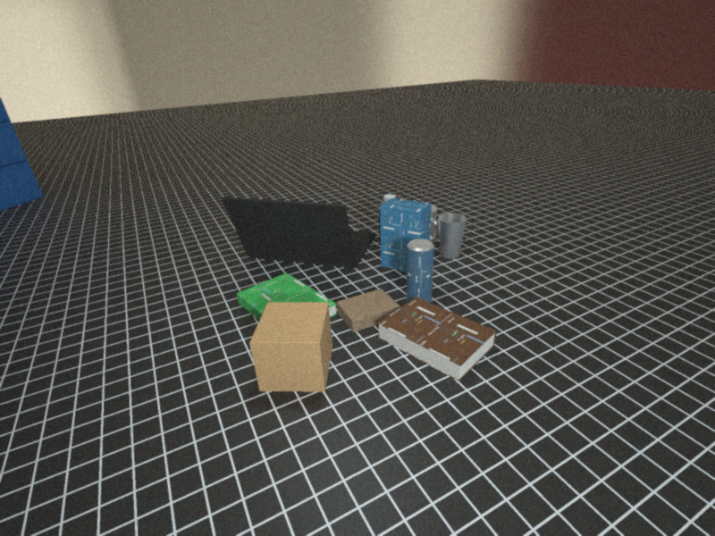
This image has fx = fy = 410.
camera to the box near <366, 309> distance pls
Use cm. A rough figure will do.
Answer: 80 cm
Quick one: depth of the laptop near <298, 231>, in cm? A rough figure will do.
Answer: 96 cm
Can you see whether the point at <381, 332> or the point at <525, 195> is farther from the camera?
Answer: the point at <525, 195>
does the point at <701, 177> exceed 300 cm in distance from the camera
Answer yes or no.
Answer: no
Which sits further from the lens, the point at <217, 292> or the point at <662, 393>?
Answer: the point at <217, 292>
